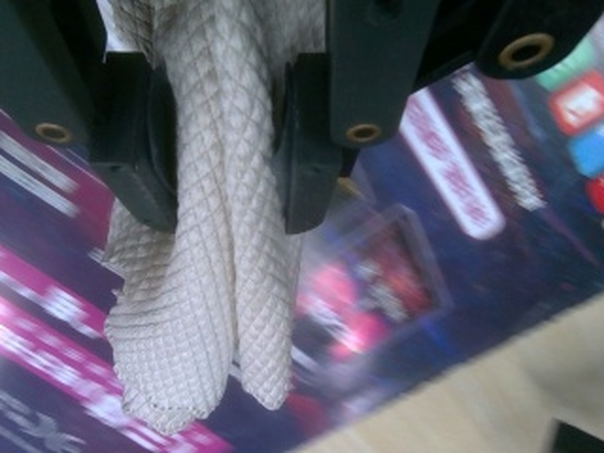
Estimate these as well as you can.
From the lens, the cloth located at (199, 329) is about 8.6 cm away.
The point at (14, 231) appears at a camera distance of 11.7 cm.
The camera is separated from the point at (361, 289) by 13.3 cm.
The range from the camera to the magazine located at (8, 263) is 12.2 cm.
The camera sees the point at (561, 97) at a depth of 10.9 cm.
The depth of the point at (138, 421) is 15.4 cm.
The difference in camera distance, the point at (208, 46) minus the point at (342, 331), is -7.1 cm.
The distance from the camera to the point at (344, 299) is 13.4 cm.
